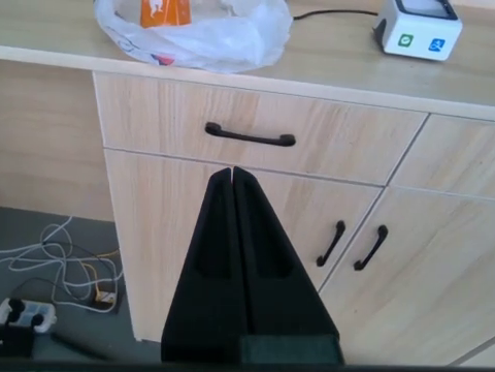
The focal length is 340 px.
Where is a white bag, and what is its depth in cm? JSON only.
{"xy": [232, 40], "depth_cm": 35.4}
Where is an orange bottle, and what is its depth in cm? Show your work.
Position in the image: (161, 14)
Opposite edges: (141, 13), (190, 13)
Apparent size = 190 - 141 = 49 px
True size ~ 6.2 cm
Depth = focal length * true size / apparent size = 340 * 6.2 / 49 = 43.0 cm
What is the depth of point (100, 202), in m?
1.302
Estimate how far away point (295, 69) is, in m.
0.445
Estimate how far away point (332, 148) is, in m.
0.481
